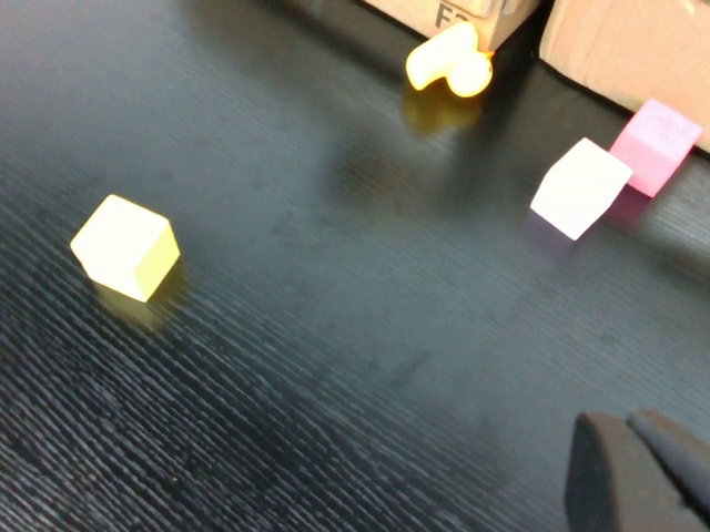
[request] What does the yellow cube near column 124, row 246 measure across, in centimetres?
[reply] 4.9
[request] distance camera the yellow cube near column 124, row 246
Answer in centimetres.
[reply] 33.8
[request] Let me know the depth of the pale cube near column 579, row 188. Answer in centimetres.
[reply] 37.6
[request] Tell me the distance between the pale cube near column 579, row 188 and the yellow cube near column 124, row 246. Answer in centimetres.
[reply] 24.6
